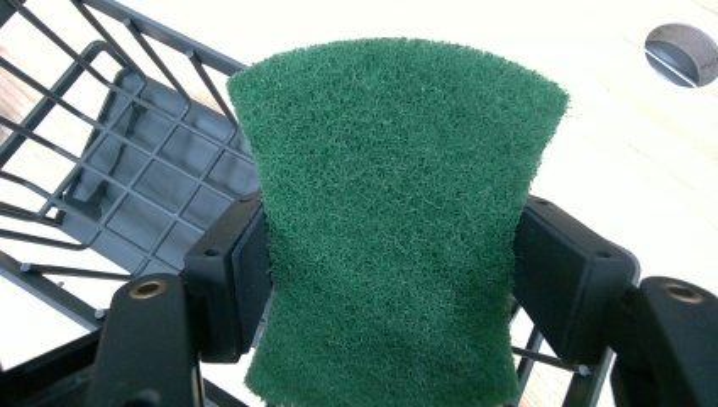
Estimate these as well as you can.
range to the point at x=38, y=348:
8 inches.
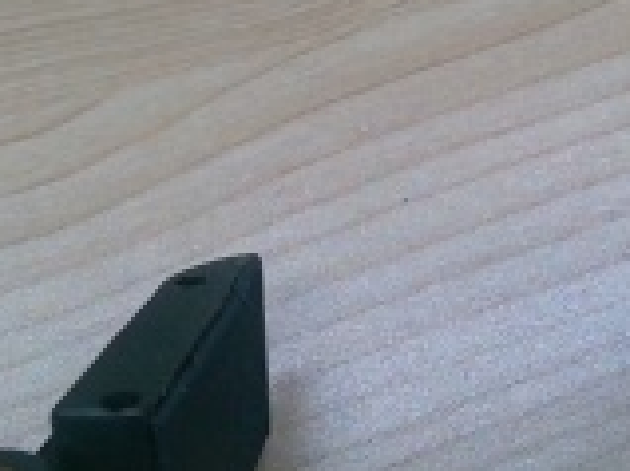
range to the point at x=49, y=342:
5 inches.
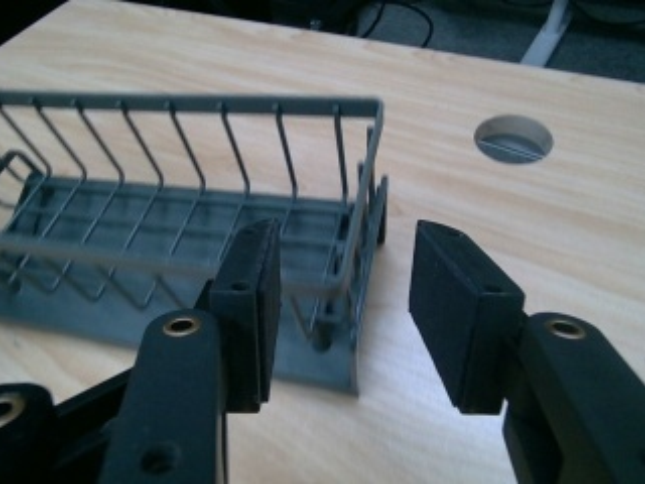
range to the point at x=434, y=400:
8 inches.
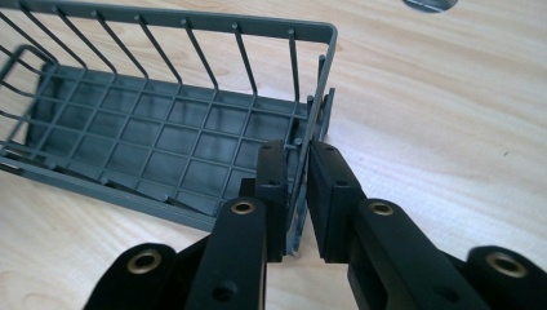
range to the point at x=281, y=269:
7 inches.
